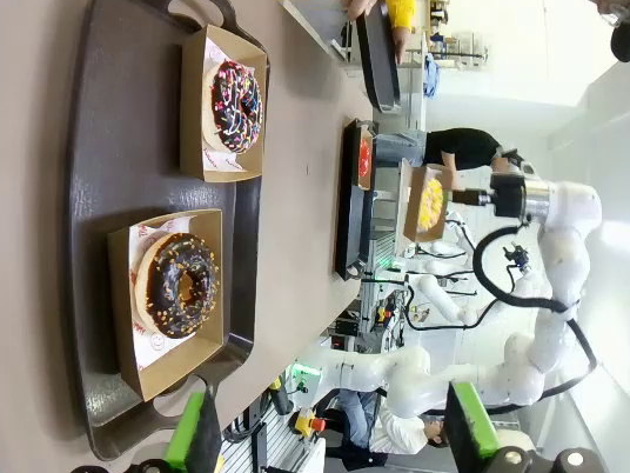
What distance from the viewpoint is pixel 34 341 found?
24.2 centimetres

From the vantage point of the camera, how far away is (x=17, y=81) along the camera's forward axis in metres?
0.210

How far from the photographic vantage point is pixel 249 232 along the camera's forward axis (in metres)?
0.506

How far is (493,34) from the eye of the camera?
404.0cm

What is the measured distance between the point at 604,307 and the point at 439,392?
9.663 ft

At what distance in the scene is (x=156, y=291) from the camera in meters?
0.322

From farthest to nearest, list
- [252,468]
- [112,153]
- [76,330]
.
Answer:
[252,468]
[112,153]
[76,330]

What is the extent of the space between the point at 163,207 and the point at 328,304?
637mm

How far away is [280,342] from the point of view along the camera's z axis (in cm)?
69.4

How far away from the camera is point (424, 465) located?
3.693m

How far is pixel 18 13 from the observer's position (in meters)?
0.196

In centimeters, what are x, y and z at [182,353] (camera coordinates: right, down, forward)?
(-12.8, 11.1, 38.7)

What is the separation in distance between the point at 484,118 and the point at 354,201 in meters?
3.913

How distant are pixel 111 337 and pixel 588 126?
15.149 ft

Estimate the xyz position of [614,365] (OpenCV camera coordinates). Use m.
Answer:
(2.357, 0.989, 2.660)

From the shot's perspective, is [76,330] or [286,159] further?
[286,159]

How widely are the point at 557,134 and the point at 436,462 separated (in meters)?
3.740

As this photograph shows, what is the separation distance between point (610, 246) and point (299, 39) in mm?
3539

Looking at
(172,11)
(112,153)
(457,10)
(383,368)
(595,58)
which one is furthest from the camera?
(457,10)

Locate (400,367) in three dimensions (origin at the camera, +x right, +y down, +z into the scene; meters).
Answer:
(0.233, 0.358, 1.112)

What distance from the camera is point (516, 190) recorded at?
0.741 m

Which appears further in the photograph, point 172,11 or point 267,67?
point 267,67

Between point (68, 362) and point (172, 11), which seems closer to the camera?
point (68, 362)
